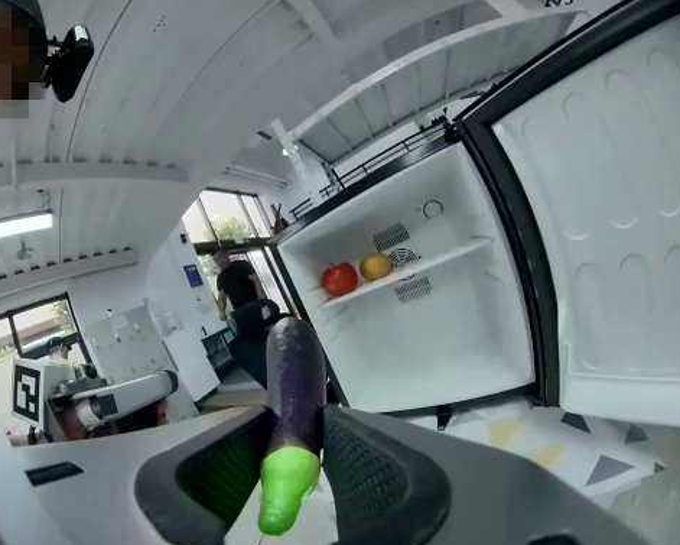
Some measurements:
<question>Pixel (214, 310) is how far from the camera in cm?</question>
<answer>350</answer>
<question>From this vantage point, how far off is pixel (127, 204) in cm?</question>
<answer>173</answer>
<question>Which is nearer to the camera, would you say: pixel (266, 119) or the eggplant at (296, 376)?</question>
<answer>eggplant at (296, 376)</answer>
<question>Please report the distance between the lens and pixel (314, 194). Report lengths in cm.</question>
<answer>103</answer>
